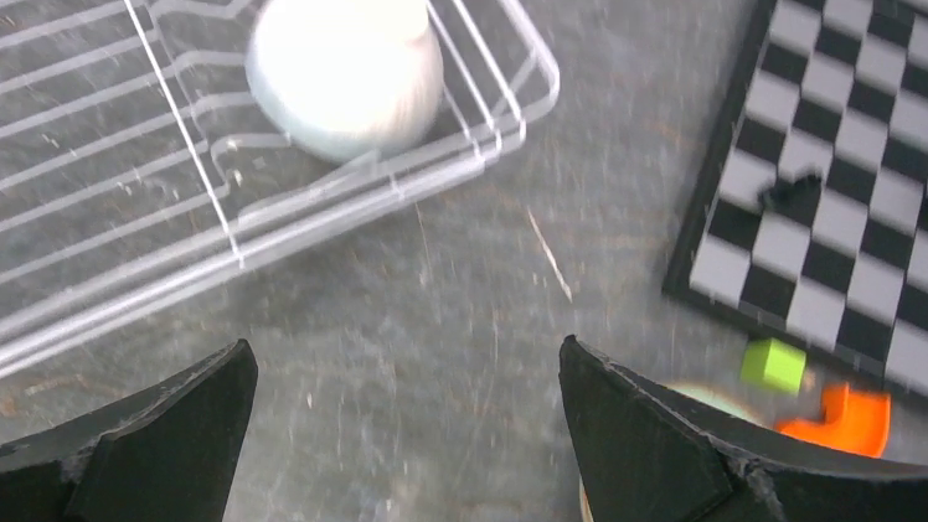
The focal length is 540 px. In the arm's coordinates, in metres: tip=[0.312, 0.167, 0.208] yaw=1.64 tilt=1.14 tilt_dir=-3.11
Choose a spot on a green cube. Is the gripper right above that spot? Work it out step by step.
Green cube: pixel (774, 361)
Spot straight below the gripper: (382, 394)
Gap right in the picture ≈ 0.252 m
Gap up in the picture ≈ 0.022 m
Picture right, in the arm's axes = (cos(yaw), sin(yaw)) = (cos(1.64), sin(1.64)) = (-0.069, 0.998)
Picture up, in the arm's axes = (-sin(yaw), cos(yaw)) = (-0.998, -0.069)
Move = gap right · picture right + gap up · picture up = 0.252 · (-0.069, 0.998) + 0.022 · (-0.998, -0.069) = (-0.039, 0.250) m
Goal = tip + move = (0.312, 0.167) + (-0.039, 0.250) = (0.273, 0.417) m
Distance to move = √((-0.039)² + 0.250²) = 0.253 m
Lined up (within 0.02 m)? 0.253 ≥ 0.02, so no
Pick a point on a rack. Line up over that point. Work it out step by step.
Rack: pixel (102, 185)
Spot straight below the gripper: (382, 394)
Gap right in the picture ≈ -0.188 m
Gap up in the picture ≈ 0.134 m
Picture right, in the arm's axes = (cos(yaw), sin(yaw)) = (cos(1.64), sin(1.64)) = (-0.069, 0.998)
Picture up, in the arm's axes = (-sin(yaw), cos(yaw)) = (-0.998, -0.069)
Move = gap right · picture right + gap up · picture up = -0.188 · (-0.069, 0.998) + 0.134 · (-0.998, -0.069) = (-0.121, -0.197) m
Goal = tip + move = (0.312, 0.167) + (-0.121, -0.197) = (0.191, -0.030) m
Distance to move = √((-0.121)² + (-0.197)²) = 0.231 m
Lined up before the move (within 0.02 m)? 0.231 ≥ 0.02, so no
